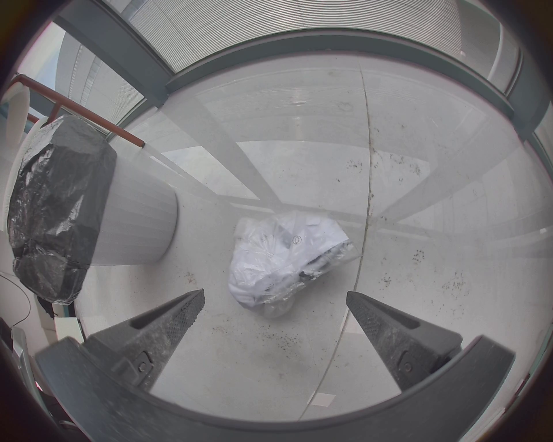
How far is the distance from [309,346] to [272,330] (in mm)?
52

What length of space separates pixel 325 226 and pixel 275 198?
3.84 inches

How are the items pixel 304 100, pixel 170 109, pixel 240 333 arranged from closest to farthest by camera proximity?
pixel 240 333
pixel 304 100
pixel 170 109

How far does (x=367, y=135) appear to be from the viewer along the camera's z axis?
0.181m

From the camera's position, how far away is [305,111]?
0.728 ft

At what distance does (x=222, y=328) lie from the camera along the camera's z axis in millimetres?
188

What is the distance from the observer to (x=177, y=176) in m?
0.290

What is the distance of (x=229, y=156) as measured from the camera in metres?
0.250

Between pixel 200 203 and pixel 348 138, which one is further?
pixel 200 203

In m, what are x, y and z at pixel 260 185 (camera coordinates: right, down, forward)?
(-0.023, -0.053, 0.216)

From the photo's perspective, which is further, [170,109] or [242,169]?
[170,109]

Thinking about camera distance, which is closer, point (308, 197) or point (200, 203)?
point (308, 197)

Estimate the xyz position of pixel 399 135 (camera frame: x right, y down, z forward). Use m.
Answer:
(0.186, -0.130, 0.165)

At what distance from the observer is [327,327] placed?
15.1cm

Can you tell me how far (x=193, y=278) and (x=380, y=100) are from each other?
0.448 metres

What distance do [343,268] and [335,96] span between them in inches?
11.34

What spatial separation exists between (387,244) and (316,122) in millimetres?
208

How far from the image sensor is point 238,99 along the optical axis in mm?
287

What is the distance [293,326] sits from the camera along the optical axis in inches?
6.40

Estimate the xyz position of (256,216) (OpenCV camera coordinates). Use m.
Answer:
(-0.027, -0.007, 0.207)

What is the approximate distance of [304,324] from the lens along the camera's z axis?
0.159 meters

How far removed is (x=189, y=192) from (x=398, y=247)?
1.132 ft

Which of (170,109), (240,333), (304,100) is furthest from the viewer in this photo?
(170,109)
